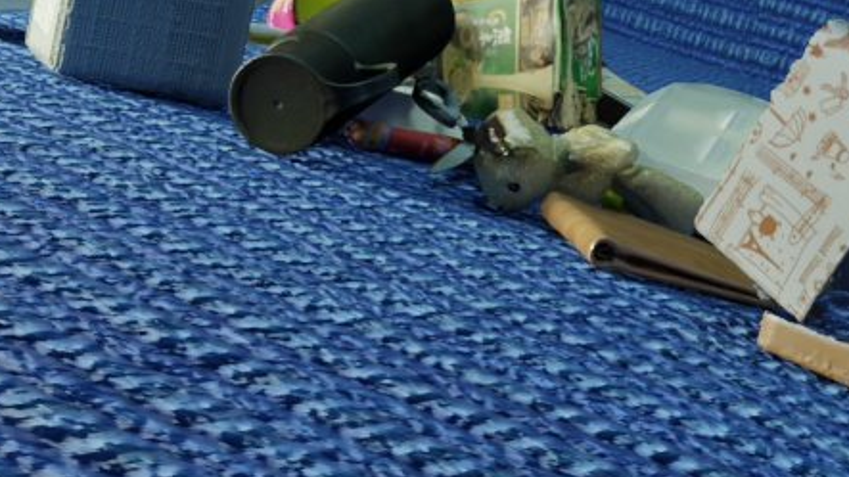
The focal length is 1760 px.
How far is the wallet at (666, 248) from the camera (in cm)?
97.2
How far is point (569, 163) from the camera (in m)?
1.010
